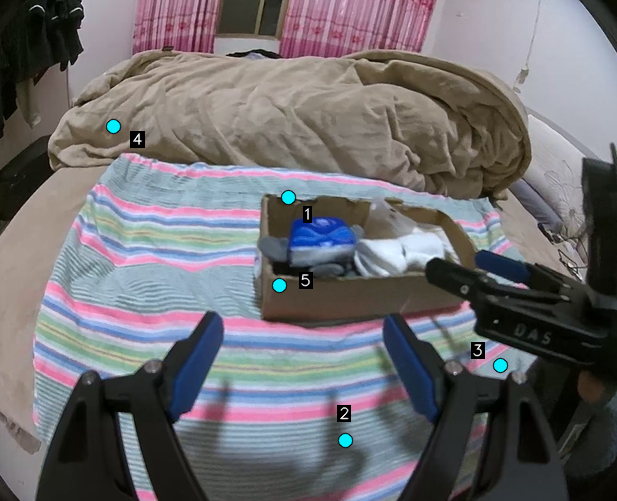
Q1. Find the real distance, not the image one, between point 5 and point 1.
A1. about 13cm

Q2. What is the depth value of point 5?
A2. about 19cm

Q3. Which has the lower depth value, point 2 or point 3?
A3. point 2

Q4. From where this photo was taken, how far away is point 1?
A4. about 28cm

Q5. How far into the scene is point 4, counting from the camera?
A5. about 36cm

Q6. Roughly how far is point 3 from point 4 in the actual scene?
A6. about 81cm

